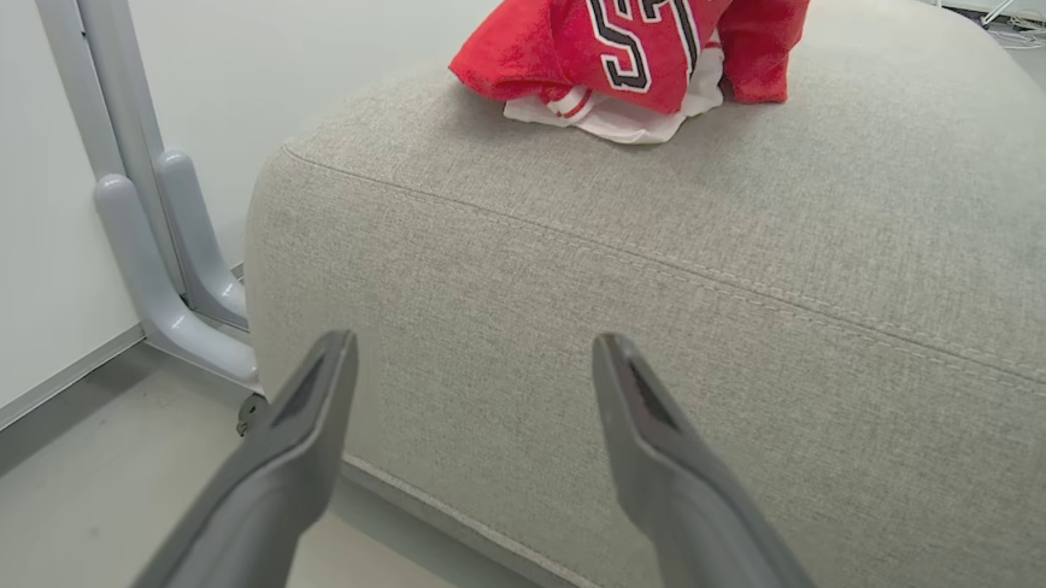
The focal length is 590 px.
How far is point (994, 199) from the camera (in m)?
0.279
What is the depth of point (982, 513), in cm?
23.1
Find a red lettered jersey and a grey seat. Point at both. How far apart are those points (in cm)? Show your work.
Red lettered jersey: pixel (638, 15), depth ~ 30.6 cm
Grey seat: pixel (769, 268), depth ~ 26.4 cm
Offset in the image plane ~ 14.4 cm
Depth offset = 30.6 - 26.4 = 4.2 cm
Distance = sqrt(offset in the image plane**2 + depth offset**2) = sqrt(14.4**2 + 4.2**2) = 15.0 cm
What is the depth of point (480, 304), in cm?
31.0
